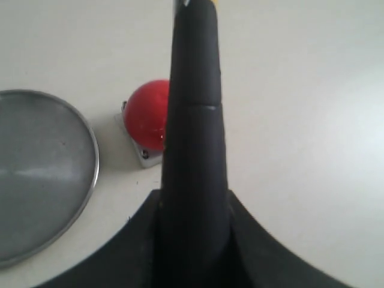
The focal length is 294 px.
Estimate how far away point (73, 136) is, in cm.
36.6
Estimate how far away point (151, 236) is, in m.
0.078
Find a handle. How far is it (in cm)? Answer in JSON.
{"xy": [195, 114], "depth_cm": 9.1}
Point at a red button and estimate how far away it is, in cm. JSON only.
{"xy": [146, 112], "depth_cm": 32.6}
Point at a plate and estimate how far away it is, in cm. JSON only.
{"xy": [41, 180], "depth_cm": 34.4}
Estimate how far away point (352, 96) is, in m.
0.451
